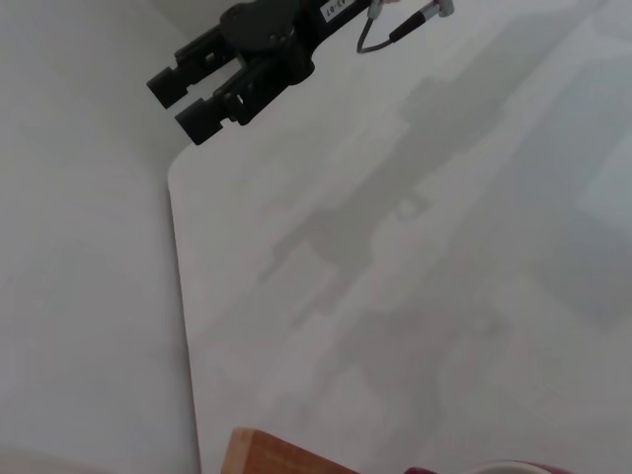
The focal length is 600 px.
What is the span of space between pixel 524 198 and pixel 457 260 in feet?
0.176

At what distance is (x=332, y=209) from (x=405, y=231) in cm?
7.9

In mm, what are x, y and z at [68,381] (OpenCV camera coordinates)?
(-169, 100, 429)

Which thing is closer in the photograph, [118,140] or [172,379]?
[172,379]

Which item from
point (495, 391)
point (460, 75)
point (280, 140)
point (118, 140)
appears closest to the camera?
point (495, 391)

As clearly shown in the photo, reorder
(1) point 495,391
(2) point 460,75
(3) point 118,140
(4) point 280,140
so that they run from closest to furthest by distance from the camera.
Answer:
(1) point 495,391 < (2) point 460,75 < (4) point 280,140 < (3) point 118,140

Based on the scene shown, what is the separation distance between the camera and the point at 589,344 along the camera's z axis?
0.997ft

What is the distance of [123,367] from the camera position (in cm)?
48.2

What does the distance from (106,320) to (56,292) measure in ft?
0.156

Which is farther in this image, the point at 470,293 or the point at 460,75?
the point at 460,75

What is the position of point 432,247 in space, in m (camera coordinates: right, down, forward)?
(0.080, 0.005, 0.391)

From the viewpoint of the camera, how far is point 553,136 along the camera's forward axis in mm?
372

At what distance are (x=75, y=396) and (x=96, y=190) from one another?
237mm

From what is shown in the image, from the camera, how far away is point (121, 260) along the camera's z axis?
564 millimetres

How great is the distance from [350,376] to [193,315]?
0.190 m

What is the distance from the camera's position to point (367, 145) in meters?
0.480

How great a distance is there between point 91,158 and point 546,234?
46.1 centimetres

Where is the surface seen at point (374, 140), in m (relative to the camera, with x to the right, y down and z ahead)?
(0.052, -0.079, 0.477)

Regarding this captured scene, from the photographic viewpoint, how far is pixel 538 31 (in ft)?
1.377

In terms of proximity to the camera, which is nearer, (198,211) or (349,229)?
(349,229)

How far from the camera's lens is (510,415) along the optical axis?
311 mm

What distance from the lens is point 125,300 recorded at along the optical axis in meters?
0.534

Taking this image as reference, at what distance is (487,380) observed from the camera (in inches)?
12.89
